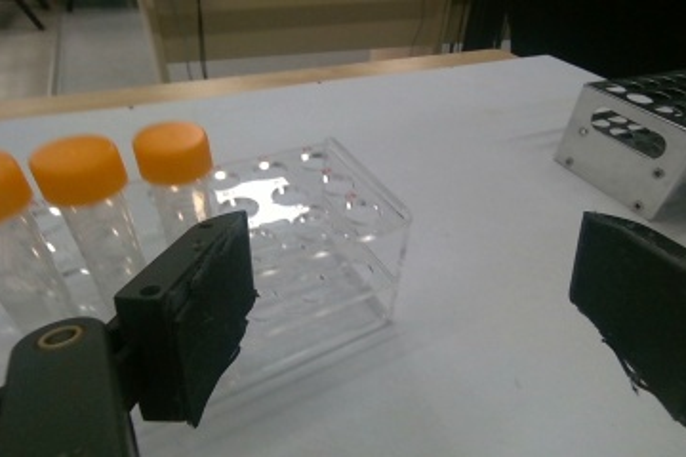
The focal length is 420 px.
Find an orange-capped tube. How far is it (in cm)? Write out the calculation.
Location: (172, 145)
Edges: (154, 186), (210, 169)
Size in the image = √((210 − 154)² + (186 − 169)²) = 59 px
Actual size ≈ 1.7 cm
Depth = focal length × actual size / size in the image = 420 × 1.7 / 59 = 12.1 cm
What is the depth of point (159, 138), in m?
0.120
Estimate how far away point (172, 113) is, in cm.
39.5
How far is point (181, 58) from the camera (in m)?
1.440
